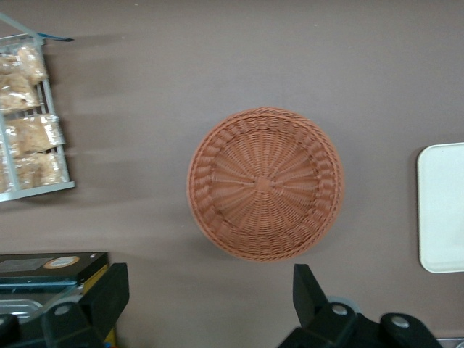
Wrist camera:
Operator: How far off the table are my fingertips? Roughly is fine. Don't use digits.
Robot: Four hundred twenty-seven millimetres
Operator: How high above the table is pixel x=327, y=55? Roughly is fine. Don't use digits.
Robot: Zero millimetres
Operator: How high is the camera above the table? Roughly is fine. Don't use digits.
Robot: Five hundred eighty-three millimetres
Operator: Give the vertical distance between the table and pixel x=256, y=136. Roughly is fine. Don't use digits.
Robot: Sixteen millimetres
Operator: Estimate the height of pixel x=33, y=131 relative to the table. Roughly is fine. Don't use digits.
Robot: Fifty-five millimetres
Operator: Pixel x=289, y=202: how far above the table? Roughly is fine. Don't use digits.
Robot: Fifteen millimetres
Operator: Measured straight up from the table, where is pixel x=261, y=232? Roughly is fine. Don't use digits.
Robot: Seventeen millimetres
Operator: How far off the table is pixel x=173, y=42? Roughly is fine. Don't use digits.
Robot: Zero millimetres
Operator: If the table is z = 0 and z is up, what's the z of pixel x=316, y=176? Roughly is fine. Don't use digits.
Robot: Nineteen millimetres
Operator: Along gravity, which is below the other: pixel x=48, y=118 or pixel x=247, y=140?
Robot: Pixel x=247, y=140
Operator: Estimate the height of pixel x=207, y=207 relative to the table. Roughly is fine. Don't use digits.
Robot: Thirty millimetres
